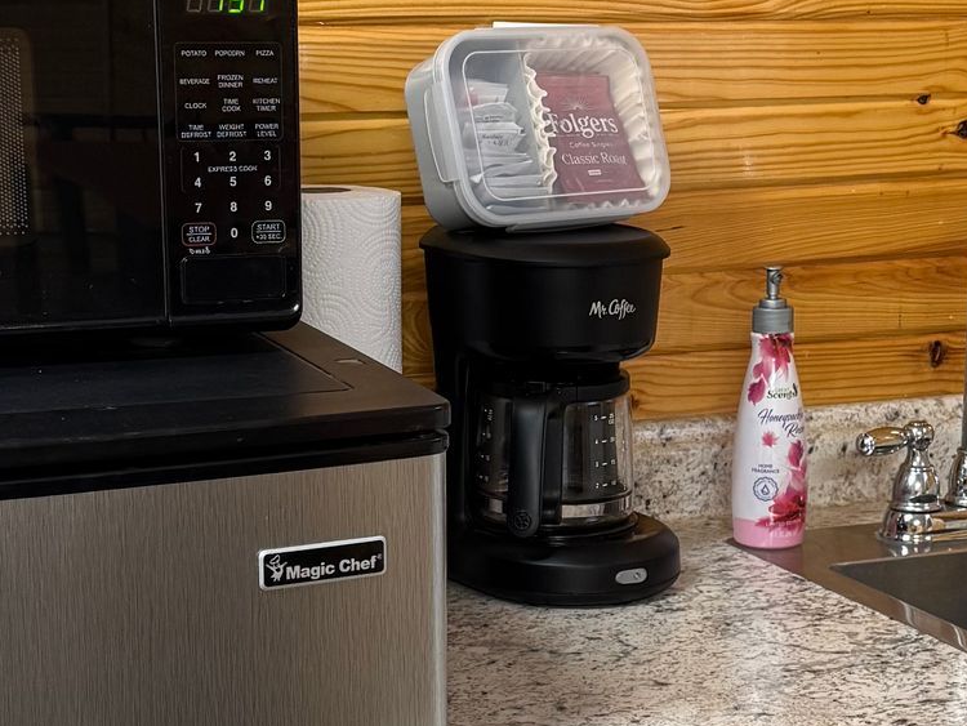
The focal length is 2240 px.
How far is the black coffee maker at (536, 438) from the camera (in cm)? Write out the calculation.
Opposite edges: (545, 229), (560, 604)
Real size ≈ 27.7 cm
Size in pixels = sqrt((560 - 545)^2 + (604 - 229)^2) = 375 px
Depth = focal length * real size / size in pixels = 2240 * 27.7 / 375 = 165.5 cm
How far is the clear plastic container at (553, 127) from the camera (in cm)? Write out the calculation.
Opposite edges: (408, 122), (661, 122)
Real size ≈ 18.9 cm
Size in pixels = 661 - 408 = 253 px
Depth = focal length * real size / size in pixels = 2240 * 18.9 / 253 = 167.3 cm
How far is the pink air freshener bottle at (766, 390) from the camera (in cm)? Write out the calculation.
Opposite edges: (771, 265), (769, 549)
Real size ≈ 23.3 cm
Size in pixels = sqrt((771 - 769)^2 + (549 - 265)^2) = 284 px
Depth = focal length * real size / size in pixels = 2240 * 23.3 / 284 = 183.8 cm
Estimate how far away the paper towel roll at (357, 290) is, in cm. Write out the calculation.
Opposite edges: (390, 189), (392, 371)
Real size ≈ 12.9 cm
Size in pixels = sqrt((392 - 390)^2 + (371 - 189)^2) = 182 px
Depth = focal length * real size / size in pixels = 2240 * 12.9 / 182 = 158.8 cm
